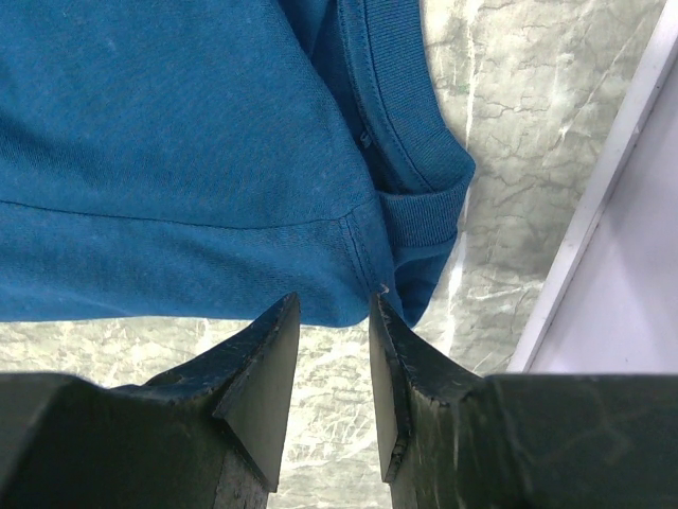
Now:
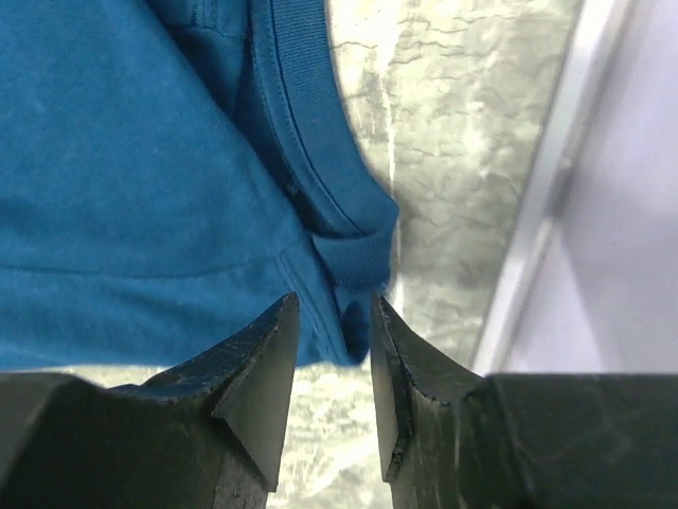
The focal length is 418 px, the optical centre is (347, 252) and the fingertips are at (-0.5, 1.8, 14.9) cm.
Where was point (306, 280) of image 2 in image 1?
[367, 242]
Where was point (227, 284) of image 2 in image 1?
[288, 240]
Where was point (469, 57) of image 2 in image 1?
[565, 4]
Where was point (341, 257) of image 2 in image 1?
[408, 214]
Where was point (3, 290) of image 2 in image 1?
[63, 235]
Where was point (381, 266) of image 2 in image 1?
[449, 225]
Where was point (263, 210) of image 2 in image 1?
[334, 165]
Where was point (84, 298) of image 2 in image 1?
[144, 246]
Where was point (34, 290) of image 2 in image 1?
[94, 236]
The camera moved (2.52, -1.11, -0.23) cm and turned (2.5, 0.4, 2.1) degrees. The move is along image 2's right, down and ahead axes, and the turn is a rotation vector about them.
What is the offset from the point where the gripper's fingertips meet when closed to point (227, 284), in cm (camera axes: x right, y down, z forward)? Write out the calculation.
Match in image 1: (288, 240)
Lens distortion: small
With the camera's turn undone = (288, 240) rotated by (-2.5, -0.4, -2.1) degrees = (285, 260)
Parallax in x = 285 - 227 = 58 px
Pixels from centre = 285 - 347 = -62 px
Depth = (focal length * move right - pixels from centre * move ahead) / parallax = (418 * 2.52 - (-62) * (-0.23)) / 58 = (1053.36 - 14.26) / 58 = 1039.1 / 58 = 17.9 cm
Right of the camera = (x - centre x) * depth / focal length = (227 - 347) * 17.9 / 418 = -5.1 cm
Down from the camera = (y - centre y) * depth / focal length = (284 - 252) * 17.9 / 418 = 1.4 cm
From the fingertips = (right, down, depth) - fingertips = (-5.1, 1.4, 17.9) - (-0.5, 1.8, 14.9) = (-4.6, -0.4, 3.0) cm
Between the fingers? no
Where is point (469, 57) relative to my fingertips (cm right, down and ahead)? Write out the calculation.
Match in image 1: (565, 4)
Lens distortion: small
With the camera's turn undone = (565, 4) rotated by (-2.5, -0.4, -2.1) degrees = (547, 21)
Parallax in x = 547 - 469 = 78 px
Pixels from centre = 547 - 347 = 200 px
Depth = (focal length * move right - pixels from centre * move ahead) / parallax = (418 * 2.52 - 200 * (-0.23)) / 78 = (1053.36 - (-46)) / 78 = 1099.36 / 78 = 14.1 cm
Right of the camera = (x - centre x) * depth / focal length = (469 - 347) * 14.1 / 418 = 4.1 cm
Down from the camera = (y - centre y) * depth / focal length = (57 - 252) * 14.1 / 418 = -6.6 cm
From the fingertips = (right, down, depth) - fingertips = (4.1, -6.6, 14.1) - (-0.5, 1.8, 14.9) = (4.6, -8.4, -0.8) cm
Between the fingers? no
